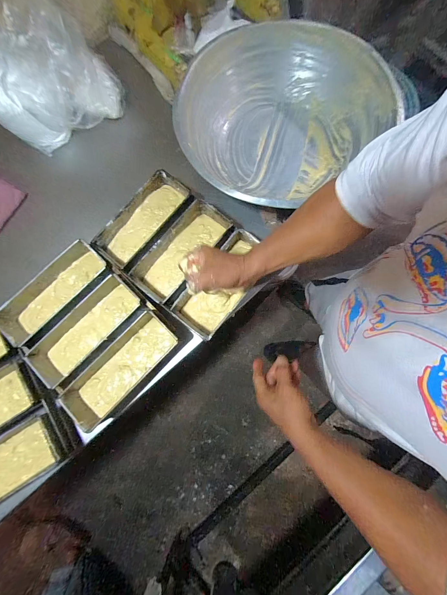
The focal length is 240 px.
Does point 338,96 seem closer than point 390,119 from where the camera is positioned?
No

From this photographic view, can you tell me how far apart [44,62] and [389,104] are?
777 millimetres

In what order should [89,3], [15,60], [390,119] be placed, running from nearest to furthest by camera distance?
[390,119] → [15,60] → [89,3]

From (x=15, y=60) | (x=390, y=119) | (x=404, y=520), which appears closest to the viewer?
(x=404, y=520)

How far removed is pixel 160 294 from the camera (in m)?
0.569

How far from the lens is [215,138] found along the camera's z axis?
61.4 centimetres

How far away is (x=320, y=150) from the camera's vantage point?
616 millimetres

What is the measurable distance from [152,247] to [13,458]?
50.5 cm

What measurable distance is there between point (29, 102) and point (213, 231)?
0.529m

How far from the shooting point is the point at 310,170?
60.7 cm

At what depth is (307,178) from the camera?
60.2 centimetres

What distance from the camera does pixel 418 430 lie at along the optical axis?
0.226 m

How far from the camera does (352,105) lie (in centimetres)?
57.0

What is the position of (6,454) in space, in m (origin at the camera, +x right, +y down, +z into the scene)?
(-0.428, 0.313, 0.524)

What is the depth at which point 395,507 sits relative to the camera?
28.2 cm

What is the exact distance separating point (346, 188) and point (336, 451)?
1.208 ft

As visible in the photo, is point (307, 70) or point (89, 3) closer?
point (307, 70)

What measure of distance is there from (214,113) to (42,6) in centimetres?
38.9

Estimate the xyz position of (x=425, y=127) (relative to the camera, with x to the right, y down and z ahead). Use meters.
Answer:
(0.207, -0.174, 0.230)

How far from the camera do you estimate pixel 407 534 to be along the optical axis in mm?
264

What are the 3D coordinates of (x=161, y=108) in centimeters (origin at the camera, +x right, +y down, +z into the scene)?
(-17.7, -56.1, 71.6)

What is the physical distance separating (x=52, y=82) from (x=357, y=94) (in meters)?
0.730

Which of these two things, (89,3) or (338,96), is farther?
(89,3)
